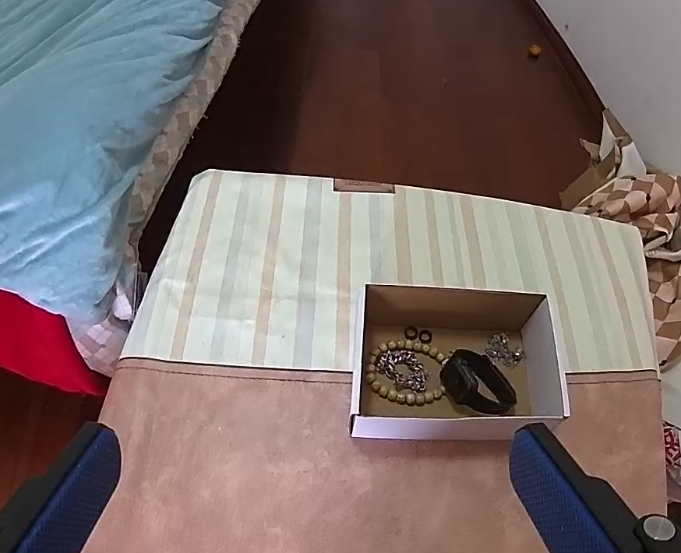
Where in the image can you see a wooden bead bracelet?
(386, 390)

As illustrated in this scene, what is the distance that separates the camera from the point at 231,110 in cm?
136.8

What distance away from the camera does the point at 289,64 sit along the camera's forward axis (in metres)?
1.522

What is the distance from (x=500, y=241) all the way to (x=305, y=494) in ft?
1.151

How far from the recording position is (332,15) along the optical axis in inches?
68.84

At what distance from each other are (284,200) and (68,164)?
25.3cm

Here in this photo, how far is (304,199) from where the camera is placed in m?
0.564

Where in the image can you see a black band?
(481,388)

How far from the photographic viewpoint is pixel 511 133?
1.354 meters

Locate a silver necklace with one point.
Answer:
[504,349]

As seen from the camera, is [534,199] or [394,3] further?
[394,3]

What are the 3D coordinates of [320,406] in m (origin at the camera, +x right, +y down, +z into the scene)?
(-0.017, 0.119, 0.426)

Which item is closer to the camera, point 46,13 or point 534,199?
point 46,13

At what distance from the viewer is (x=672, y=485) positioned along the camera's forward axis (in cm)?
68.0

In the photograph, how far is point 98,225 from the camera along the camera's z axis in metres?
0.459

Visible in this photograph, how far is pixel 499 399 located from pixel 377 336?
134mm

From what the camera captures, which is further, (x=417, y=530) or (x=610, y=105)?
(x=610, y=105)

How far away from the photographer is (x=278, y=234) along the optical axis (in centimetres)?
53.4

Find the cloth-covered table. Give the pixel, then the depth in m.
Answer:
[325,538], 0.359 m

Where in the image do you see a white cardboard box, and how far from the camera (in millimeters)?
(556, 351), 383 millimeters

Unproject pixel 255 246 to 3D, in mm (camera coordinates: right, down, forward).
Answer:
(-94, -33, 525)

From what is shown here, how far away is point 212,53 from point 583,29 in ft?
4.524
